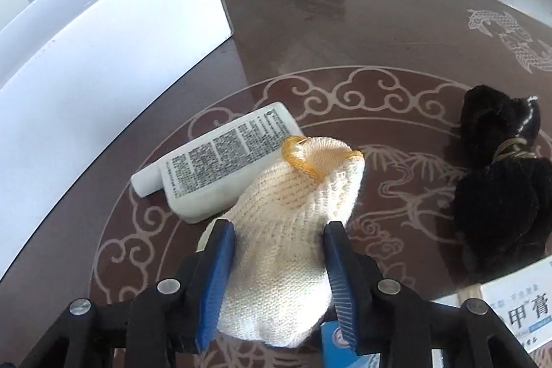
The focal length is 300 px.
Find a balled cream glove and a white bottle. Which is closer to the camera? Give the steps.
Balled cream glove: pixel (277, 296), depth: about 10.1 cm
White bottle: pixel (204, 177), depth: about 16.2 cm
Comparison: 10.1 < 16.2
Closer: balled cream glove
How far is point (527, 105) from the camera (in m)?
0.123
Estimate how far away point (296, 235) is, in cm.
11.2
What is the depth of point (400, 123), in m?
0.180
